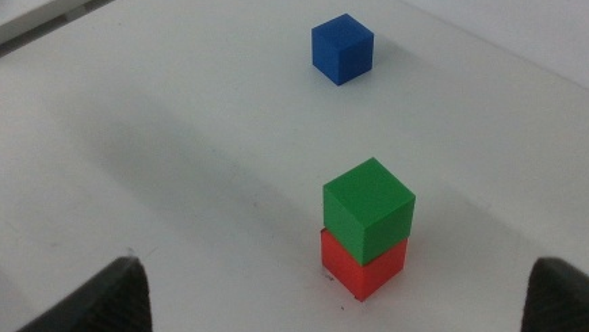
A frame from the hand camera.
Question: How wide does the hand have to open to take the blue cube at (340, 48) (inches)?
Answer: 3.0 in

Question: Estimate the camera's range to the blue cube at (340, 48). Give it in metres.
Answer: 0.656 m

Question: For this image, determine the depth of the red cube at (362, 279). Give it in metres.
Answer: 0.479 m

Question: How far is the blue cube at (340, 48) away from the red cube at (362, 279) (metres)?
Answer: 0.274 m

